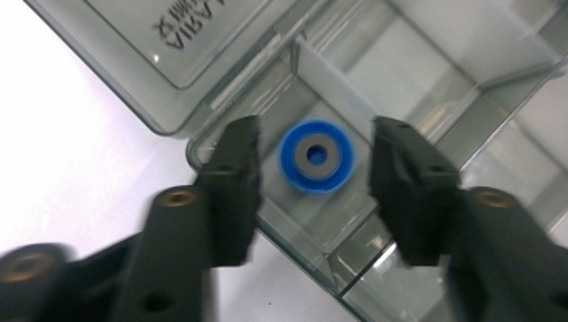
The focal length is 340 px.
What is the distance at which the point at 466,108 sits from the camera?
0.458 ft

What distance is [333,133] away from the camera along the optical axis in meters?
0.129

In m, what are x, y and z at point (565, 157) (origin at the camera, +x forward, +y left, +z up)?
(0.138, -0.119, 0.001)

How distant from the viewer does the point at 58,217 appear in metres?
0.143

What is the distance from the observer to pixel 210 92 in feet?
0.361

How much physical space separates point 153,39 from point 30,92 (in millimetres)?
61

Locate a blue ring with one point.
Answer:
(316, 157)

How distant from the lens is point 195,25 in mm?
125

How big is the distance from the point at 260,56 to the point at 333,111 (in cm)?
4.6

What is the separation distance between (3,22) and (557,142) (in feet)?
0.774

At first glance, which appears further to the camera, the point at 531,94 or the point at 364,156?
the point at 364,156

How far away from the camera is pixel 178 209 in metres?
0.068

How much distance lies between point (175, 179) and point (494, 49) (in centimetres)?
13.2

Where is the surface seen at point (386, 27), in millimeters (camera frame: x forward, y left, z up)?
(140, -43, 56)

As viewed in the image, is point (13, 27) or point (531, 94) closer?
point (531, 94)

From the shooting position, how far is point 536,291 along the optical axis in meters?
0.044

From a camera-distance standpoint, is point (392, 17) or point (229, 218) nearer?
point (229, 218)

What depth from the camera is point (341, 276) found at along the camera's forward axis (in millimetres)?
142
